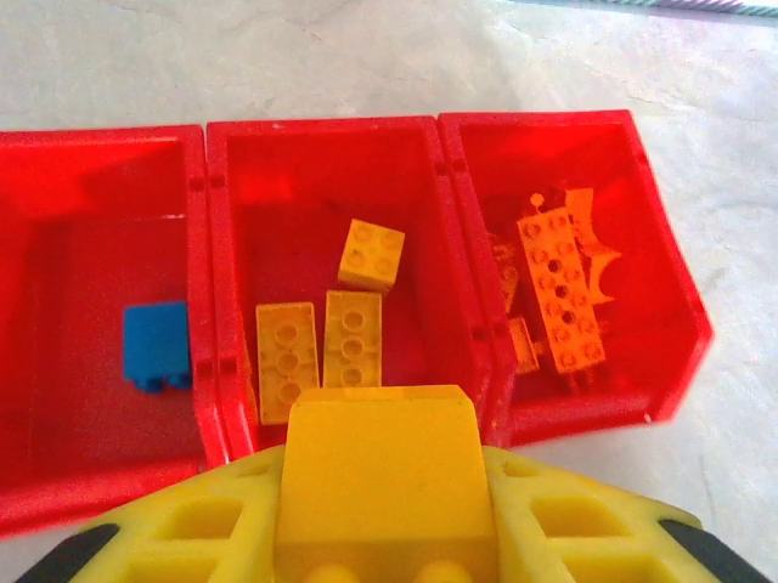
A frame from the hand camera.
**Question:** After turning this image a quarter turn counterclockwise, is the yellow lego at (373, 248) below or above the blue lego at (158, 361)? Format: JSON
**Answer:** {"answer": "above"}

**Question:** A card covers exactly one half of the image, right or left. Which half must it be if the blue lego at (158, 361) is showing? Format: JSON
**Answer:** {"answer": "right"}

